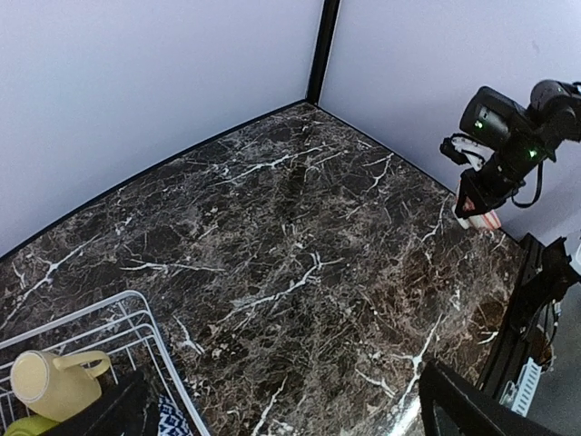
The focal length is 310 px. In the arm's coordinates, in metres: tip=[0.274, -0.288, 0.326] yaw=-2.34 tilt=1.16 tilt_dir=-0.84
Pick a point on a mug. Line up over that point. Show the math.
Mug: at (51, 383)
Where the gripper would land: (253, 431)
Error right in the picture ≈ -0.208 m
Error up in the picture ≈ 0.005 m
Picture right, in the arm's axes = (cos(yaw), sin(yaw)) = (cos(-2.34), sin(-2.34)) = (-0.696, -0.718)
Picture up, in the arm's axes = (-sin(yaw), cos(yaw)) = (0.718, -0.696)
Move = error right × picture right + error up × picture up = -0.208 × (-0.696, -0.718) + 0.005 × (0.718, -0.696) = (0.148, 0.146) m
New position = tip + move = (0.274, -0.288) + (0.148, 0.146) = (0.422, -0.142) m
Length of the move = √(0.148² + 0.146²) = 0.208 m
Lined up to begin with (within 0.02 m)? 0.208 ≥ 0.02, so no
